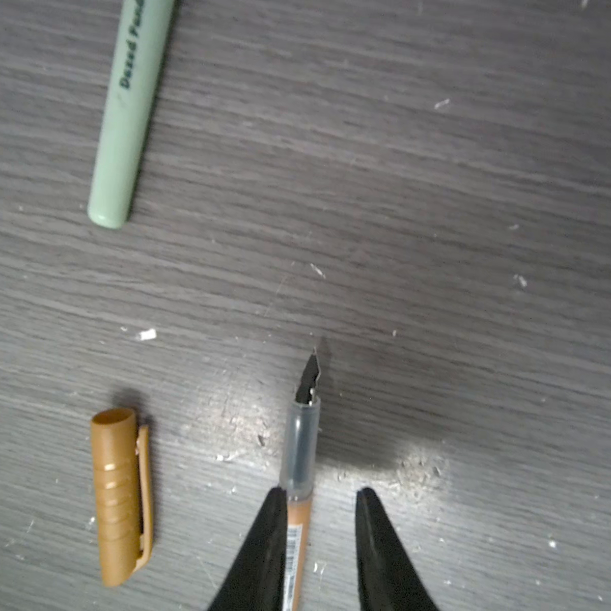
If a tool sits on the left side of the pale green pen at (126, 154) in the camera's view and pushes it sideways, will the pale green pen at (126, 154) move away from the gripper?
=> No.
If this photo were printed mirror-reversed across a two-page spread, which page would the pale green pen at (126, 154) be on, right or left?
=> Right.
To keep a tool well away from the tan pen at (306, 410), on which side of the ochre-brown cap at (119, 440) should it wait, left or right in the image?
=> Left.
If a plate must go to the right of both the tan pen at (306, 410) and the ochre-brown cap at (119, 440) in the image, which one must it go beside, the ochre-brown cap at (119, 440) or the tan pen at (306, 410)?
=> The tan pen.
